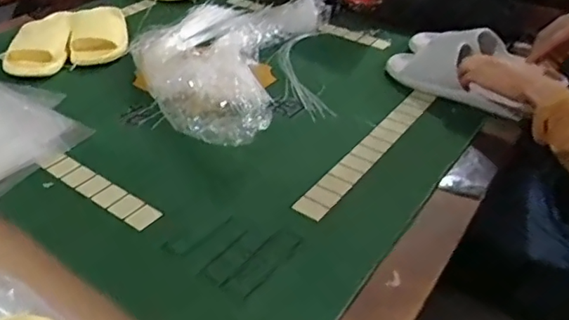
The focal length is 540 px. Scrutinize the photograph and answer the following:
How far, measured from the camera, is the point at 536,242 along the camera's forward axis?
1068 mm

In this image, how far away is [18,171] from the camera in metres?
0.70

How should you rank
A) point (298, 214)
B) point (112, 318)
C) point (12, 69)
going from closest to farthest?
point (112, 318), point (298, 214), point (12, 69)

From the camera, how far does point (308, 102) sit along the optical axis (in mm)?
930

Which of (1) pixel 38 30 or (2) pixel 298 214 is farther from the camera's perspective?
(1) pixel 38 30

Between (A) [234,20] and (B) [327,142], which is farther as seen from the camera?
(A) [234,20]

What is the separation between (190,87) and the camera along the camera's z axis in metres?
0.86

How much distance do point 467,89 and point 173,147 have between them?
522 mm

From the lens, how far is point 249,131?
0.75 meters

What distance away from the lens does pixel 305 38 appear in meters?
1.13

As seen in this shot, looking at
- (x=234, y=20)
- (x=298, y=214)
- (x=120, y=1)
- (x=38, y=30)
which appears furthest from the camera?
(x=120, y=1)

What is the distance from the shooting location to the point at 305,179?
744mm

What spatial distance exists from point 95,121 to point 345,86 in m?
0.44

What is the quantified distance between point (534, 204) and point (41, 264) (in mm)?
839

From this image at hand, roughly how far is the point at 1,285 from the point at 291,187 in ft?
1.20

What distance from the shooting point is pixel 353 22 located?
4.539 ft

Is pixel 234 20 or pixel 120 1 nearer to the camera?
pixel 234 20

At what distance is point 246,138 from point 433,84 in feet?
1.34

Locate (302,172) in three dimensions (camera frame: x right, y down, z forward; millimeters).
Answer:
(22, 16, 749)

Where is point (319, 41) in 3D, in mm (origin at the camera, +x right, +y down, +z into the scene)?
(73, -253, 1139)

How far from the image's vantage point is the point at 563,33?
3.412ft

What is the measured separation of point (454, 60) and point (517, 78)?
13.6 centimetres

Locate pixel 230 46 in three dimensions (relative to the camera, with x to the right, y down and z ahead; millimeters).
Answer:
(-108, -223, 1027)
